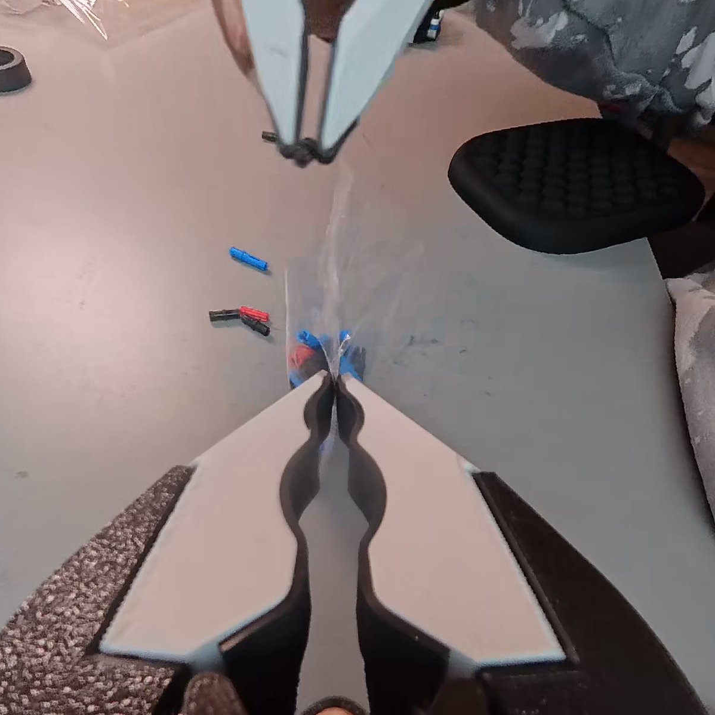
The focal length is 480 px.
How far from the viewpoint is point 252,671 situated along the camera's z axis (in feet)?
0.206

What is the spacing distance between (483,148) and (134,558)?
0.369m

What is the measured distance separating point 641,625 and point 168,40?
556mm

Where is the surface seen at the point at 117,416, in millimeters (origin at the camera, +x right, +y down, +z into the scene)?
(-108, 29, 209)

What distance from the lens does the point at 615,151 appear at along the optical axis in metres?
0.391

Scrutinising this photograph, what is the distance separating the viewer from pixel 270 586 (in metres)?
0.067

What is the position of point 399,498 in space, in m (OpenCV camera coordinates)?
(0.008, 0.027, 0.087)

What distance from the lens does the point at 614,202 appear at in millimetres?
345

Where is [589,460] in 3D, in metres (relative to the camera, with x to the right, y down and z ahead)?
(0.110, 0.052, 0.228)

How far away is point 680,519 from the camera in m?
0.213

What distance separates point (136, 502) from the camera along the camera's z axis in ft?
0.272

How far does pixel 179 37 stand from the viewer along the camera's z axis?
1.577ft

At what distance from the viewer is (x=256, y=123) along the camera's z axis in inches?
15.66

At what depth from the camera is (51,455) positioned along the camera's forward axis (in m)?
0.192
